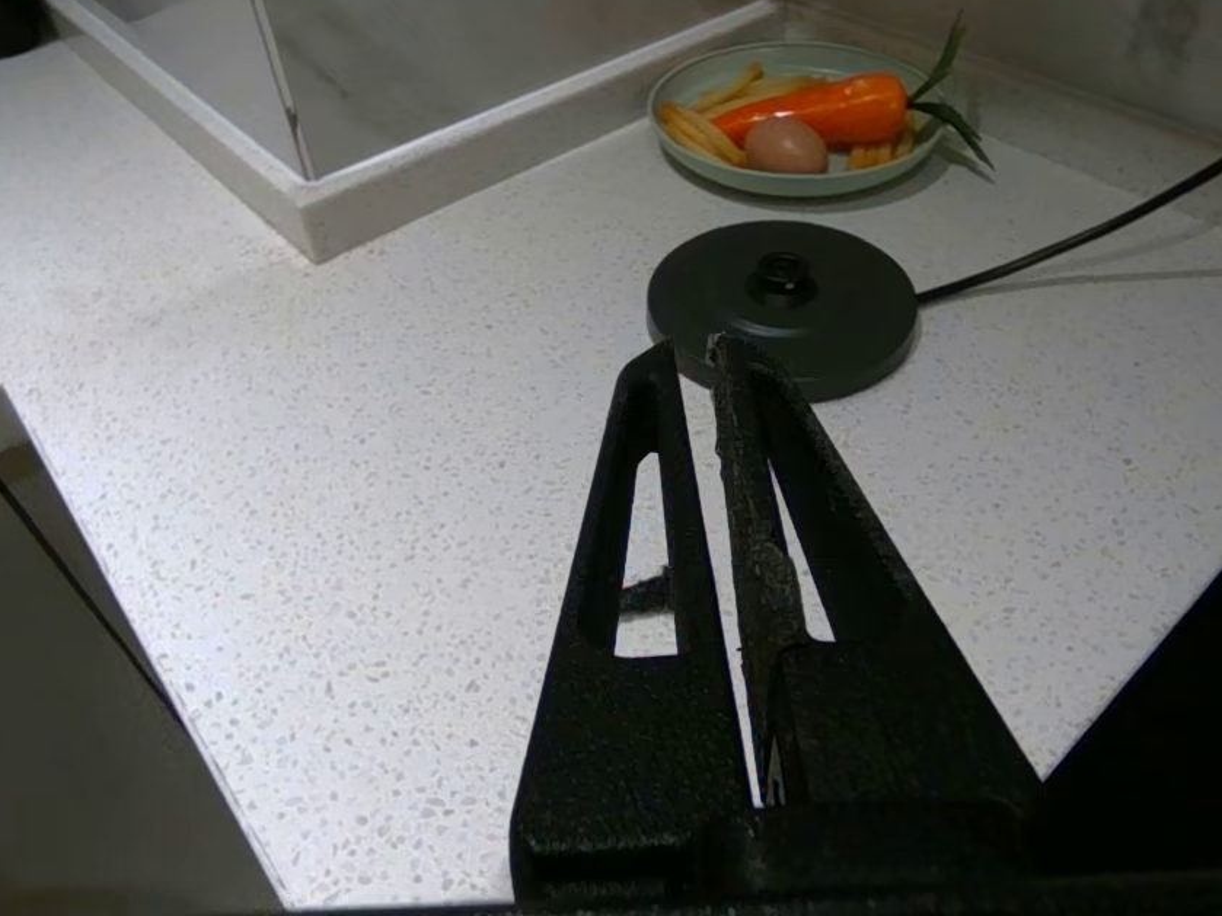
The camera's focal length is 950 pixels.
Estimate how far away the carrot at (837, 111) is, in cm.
58.3
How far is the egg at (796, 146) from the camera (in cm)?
56.8
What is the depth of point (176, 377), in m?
0.488
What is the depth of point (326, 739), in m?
0.340
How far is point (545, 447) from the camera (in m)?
0.440
